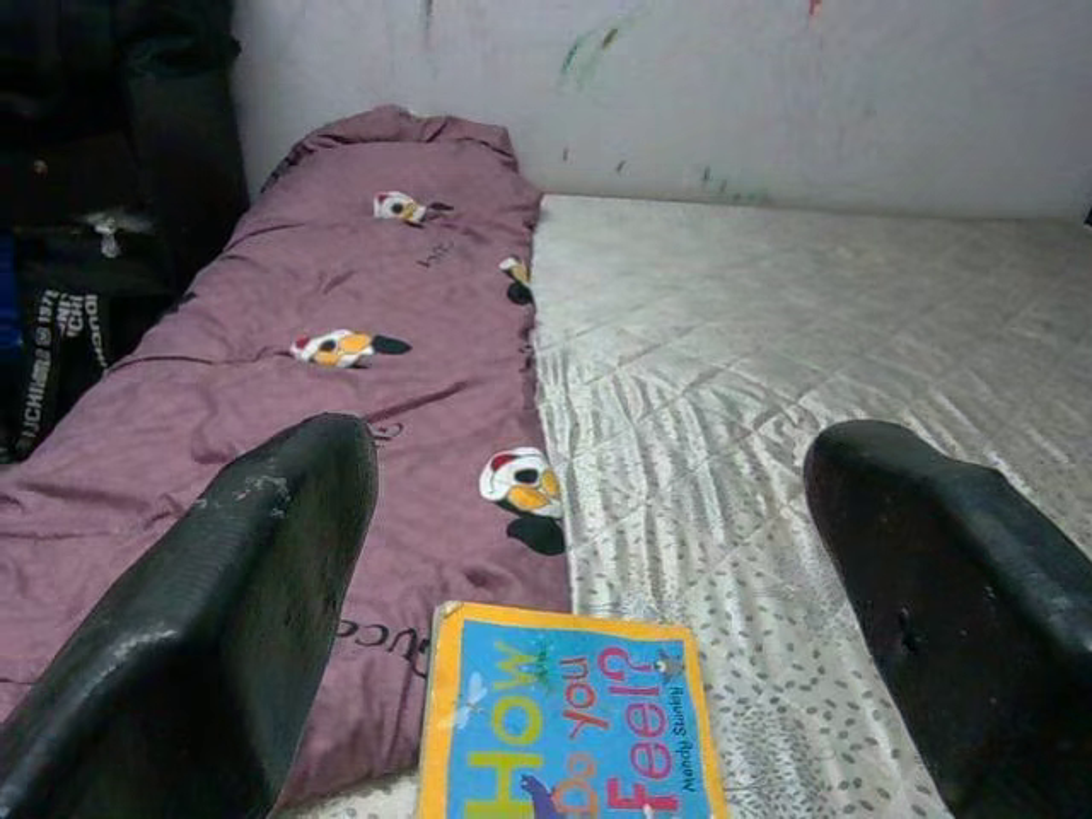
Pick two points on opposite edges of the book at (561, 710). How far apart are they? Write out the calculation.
Actual size: about 18.4 cm
Endpoints: (427, 710), (705, 710)
Size in the image = 705 - 427 = 278 px
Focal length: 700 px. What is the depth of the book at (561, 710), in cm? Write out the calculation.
Depth = focal length * actual size / size in the image = 700 * 18.4 / 278 = 46.3 cm
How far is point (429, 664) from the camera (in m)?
0.449
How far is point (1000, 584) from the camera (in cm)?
6.2
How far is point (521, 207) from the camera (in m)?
1.251
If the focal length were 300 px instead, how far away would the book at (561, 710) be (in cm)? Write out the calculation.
Depth = focal length * actual size / size in the image = 300 * 18.4 / 278 = 19.9 cm
